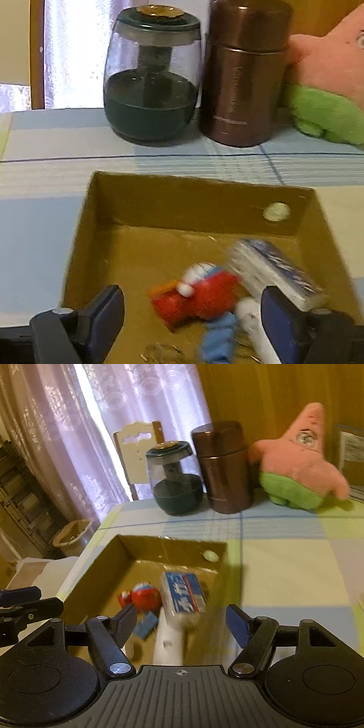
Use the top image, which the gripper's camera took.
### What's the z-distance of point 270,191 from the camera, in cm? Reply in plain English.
The camera is separated from point 270,191 by 37.0 cm.

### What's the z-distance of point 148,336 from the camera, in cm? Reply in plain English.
The camera is separated from point 148,336 by 29.4 cm.

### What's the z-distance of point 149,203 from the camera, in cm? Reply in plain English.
The camera is separated from point 149,203 by 37.1 cm.

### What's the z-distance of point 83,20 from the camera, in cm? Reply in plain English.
The camera is separated from point 83,20 by 127.2 cm.

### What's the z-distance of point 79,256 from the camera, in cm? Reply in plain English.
The camera is separated from point 79,256 by 29.0 cm.

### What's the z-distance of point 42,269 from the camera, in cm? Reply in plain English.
The camera is separated from point 42,269 by 33.7 cm.

